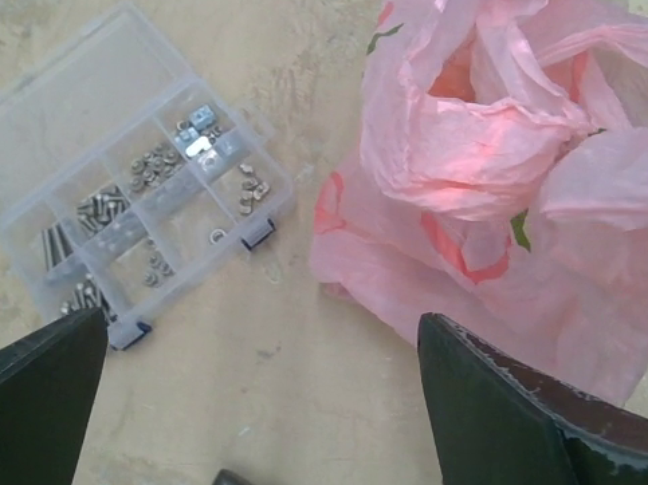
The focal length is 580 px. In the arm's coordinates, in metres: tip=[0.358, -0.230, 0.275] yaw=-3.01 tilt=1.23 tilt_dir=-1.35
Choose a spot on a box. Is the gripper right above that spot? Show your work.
Box: at (129, 189)
Going straight down, the gripper lands at: (369, 410)
Gap right in the image: about -0.184 m
Gap up in the image: about 0.176 m
Image right, in the arm's axes = (cos(yaw), sin(yaw)) = (cos(-3.01), sin(-3.01)) = (-0.991, -0.131)
Image up, in the arm's axes = (-sin(yaw), cos(yaw)) = (0.131, -0.991)
Move = gap right * image right + gap up * image up = -0.184 * (-0.991, -0.131) + 0.176 * (0.131, -0.991) = (0.205, -0.150) m
Target = tip + move = (0.358, -0.230) + (0.205, -0.150) = (0.563, -0.380) m
Distance to move = sqrt(0.205^2 + (-0.150)^2) = 0.254 m
Lined up (within 0.02 m)? 0.254 >= 0.02, so no
